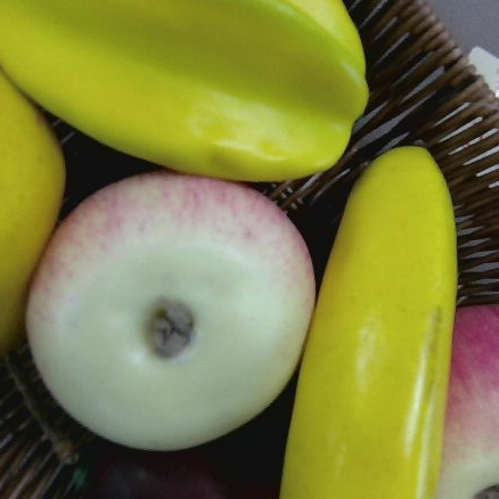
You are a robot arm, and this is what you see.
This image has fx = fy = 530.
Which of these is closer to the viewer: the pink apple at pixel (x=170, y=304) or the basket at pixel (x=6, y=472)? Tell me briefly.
the pink apple
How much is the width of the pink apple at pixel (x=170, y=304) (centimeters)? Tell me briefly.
7.0 cm
